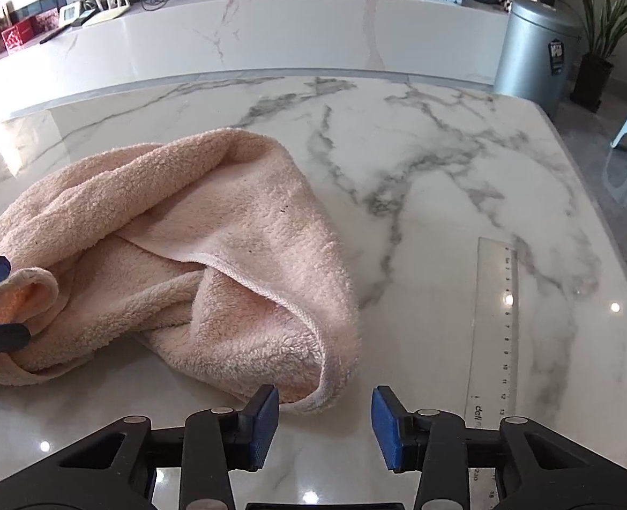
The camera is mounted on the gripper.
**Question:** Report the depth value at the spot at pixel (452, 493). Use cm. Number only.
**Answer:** 5.6

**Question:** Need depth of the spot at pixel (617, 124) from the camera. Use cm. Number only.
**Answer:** 121.4

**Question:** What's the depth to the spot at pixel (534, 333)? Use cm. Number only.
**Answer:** 22.9

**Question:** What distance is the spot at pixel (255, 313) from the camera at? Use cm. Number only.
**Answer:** 18.7

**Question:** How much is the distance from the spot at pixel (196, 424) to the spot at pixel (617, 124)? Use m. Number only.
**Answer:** 1.779

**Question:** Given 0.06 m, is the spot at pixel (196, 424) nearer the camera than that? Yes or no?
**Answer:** no

